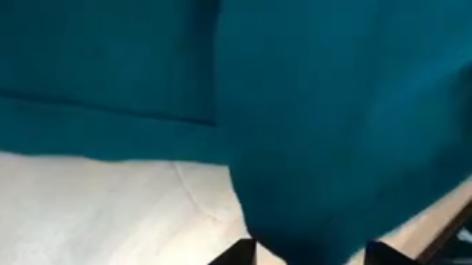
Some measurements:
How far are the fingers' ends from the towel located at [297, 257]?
The fingertips are 1.1 inches from the towel located at [297, 257].
